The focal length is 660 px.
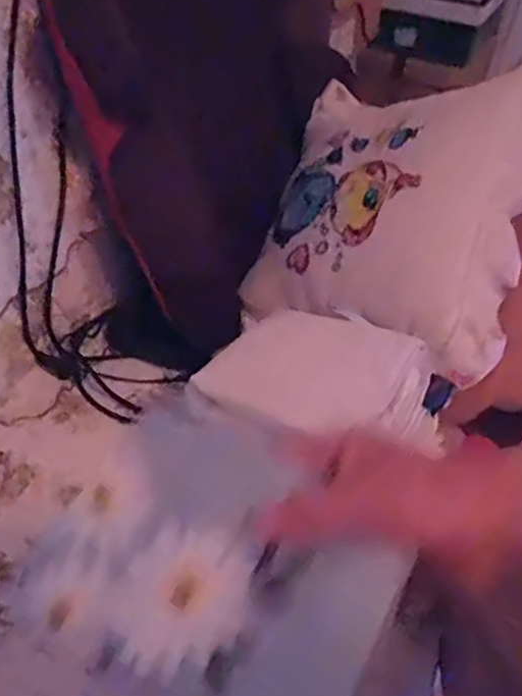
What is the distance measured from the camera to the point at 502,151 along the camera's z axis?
735mm

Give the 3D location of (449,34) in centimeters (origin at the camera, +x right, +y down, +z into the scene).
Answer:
(36.3, -60.7, 134.0)

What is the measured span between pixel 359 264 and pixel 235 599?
0.472m

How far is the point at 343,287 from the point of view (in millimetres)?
720

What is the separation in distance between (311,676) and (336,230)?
21.15 inches

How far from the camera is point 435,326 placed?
2.212 feet

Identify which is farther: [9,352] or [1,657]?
[9,352]

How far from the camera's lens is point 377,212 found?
729mm

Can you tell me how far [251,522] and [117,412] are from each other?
43.9 cm

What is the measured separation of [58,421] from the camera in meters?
0.732

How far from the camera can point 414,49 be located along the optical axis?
1368 millimetres

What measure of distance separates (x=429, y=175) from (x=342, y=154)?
13.4 centimetres

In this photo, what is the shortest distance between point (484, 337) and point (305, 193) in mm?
293

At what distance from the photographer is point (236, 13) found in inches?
33.33

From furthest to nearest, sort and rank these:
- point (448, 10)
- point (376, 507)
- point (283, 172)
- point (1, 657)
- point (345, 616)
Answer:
point (448, 10) > point (283, 172) > point (1, 657) > point (376, 507) > point (345, 616)

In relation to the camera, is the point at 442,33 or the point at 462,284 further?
the point at 442,33

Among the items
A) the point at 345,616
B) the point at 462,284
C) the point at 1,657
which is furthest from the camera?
the point at 462,284

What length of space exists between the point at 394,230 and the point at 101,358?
1.226ft

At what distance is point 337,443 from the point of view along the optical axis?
37.7 cm

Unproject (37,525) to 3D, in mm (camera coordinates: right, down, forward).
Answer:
(-220, 174, 624)

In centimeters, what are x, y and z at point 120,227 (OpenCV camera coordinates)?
(-16.6, -14.1, 77.4)

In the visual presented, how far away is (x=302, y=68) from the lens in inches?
36.89

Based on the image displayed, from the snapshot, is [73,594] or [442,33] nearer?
[73,594]
